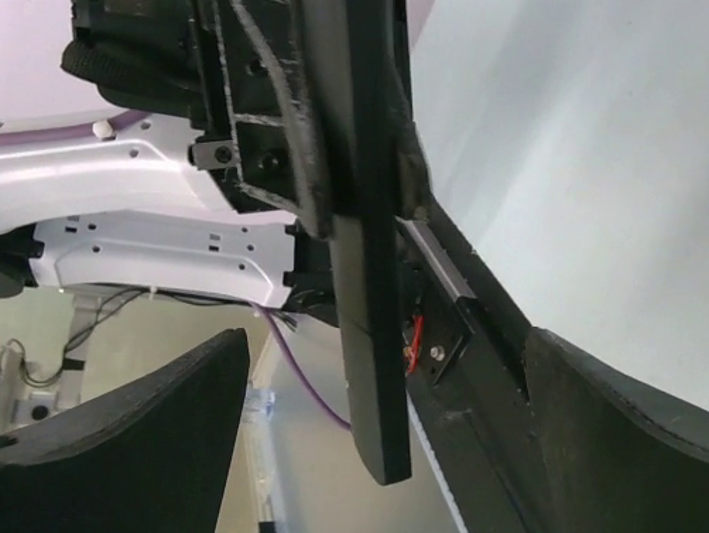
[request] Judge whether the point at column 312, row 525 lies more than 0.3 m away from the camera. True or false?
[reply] true
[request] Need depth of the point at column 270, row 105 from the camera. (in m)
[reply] 0.176 m
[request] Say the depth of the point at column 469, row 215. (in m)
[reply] 0.520 m
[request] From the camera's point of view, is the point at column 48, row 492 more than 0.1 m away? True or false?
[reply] false
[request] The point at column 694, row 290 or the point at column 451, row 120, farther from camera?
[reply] the point at column 451, row 120
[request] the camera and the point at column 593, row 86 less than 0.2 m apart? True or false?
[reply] false
